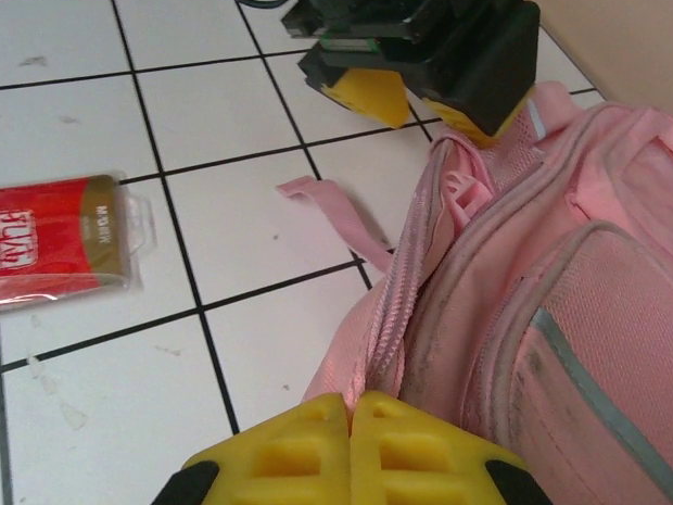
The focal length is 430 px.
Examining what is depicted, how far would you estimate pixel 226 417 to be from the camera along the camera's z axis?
21.9 cm

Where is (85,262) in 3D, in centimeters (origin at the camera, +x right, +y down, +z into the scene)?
(-14.1, 0.5, 23.9)

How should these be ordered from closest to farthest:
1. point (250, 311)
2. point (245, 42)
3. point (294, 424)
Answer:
point (294, 424)
point (250, 311)
point (245, 42)

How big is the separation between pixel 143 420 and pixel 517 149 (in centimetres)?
26.5

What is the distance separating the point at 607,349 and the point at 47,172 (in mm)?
345

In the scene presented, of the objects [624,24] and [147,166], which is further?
[624,24]

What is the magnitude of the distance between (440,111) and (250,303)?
0.146 m

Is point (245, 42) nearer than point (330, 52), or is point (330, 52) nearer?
point (330, 52)

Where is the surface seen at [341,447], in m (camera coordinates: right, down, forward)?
(0.001, 0.031, 0.067)

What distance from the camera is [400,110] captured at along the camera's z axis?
0.280m

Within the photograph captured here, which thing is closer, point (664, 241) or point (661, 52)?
point (664, 241)

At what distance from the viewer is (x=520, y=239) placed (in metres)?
0.224

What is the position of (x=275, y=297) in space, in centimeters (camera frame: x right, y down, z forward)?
(-3.6, 2.6, 25.5)

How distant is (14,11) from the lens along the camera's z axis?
33.1 centimetres

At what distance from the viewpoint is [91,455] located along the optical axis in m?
0.201

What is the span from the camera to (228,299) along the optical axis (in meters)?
0.250

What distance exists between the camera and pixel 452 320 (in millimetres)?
181

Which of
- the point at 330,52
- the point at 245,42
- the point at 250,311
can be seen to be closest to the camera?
the point at 330,52

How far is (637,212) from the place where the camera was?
0.260m

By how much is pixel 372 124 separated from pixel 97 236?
210 millimetres

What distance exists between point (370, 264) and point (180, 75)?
20.8 centimetres

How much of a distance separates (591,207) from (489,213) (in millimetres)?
93

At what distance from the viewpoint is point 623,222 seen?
0.258m
